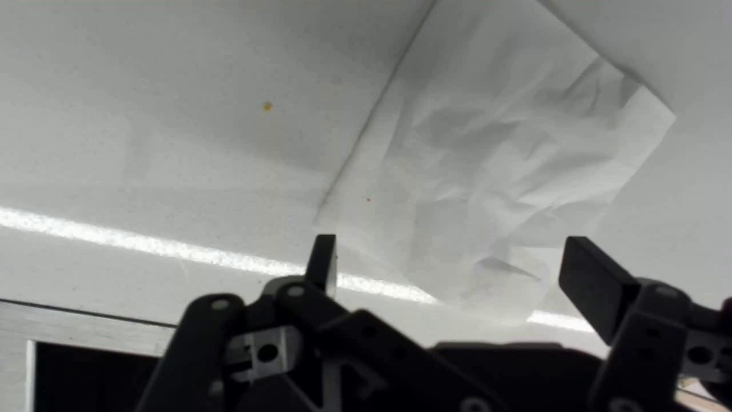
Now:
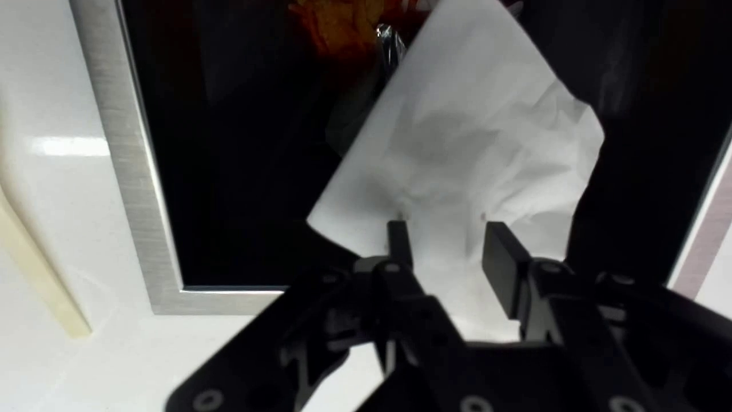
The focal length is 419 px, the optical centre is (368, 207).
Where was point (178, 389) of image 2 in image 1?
on the gripper
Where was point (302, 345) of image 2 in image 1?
on the gripper
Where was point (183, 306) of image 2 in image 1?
out of view
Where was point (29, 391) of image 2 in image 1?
out of view
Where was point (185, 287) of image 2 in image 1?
out of view
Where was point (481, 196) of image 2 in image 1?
moved
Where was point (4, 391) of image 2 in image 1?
out of view
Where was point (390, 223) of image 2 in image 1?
moved
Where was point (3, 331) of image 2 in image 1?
out of view
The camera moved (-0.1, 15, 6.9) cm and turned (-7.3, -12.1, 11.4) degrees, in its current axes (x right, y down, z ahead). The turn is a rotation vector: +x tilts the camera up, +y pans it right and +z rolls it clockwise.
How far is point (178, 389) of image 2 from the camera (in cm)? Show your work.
Match in image 1: it moves with the camera, so can't triangulate
Estimated depth ≈ 8.1 cm
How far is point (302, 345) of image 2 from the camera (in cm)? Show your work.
Match in image 1: it moves with the camera, so can't triangulate
Estimated depth ≈ 9.9 cm
